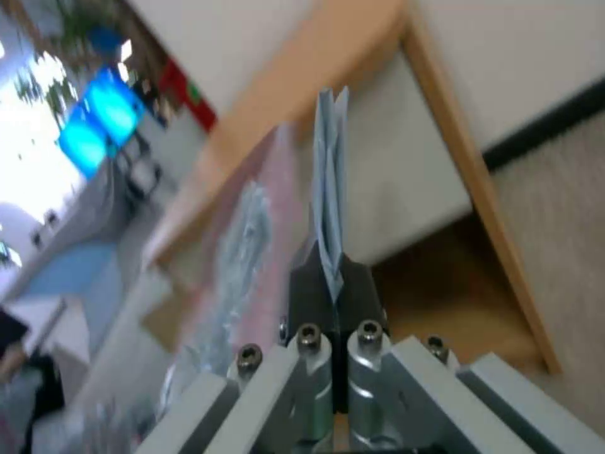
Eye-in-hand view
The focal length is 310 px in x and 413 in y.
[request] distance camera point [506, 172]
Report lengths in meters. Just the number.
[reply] 0.655
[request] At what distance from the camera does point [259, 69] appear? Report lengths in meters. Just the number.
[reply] 0.608
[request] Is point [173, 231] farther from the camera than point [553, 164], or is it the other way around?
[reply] point [553, 164]
